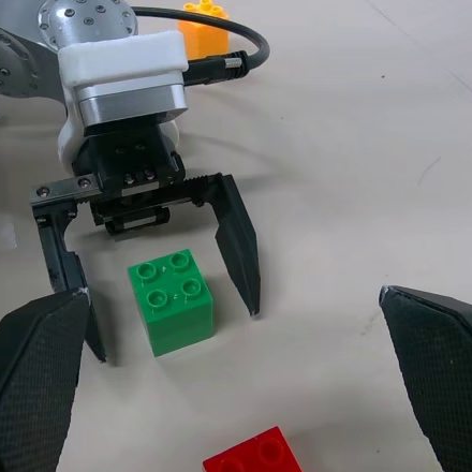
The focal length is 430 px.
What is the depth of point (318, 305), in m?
0.22
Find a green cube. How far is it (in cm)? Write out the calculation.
Location: (171, 289)
Edges: (160, 258), (189, 344)
Span in pixels = sqrt((189 - 160)^2 + (344 - 258)^2) = 91 px
Physical span: about 4.4 cm
Distance from the camera = focal length * physical span / span in pixels = 430 * 4.4 / 91 = 20.8 cm
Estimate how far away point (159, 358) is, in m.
0.20
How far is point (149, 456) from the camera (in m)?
0.18
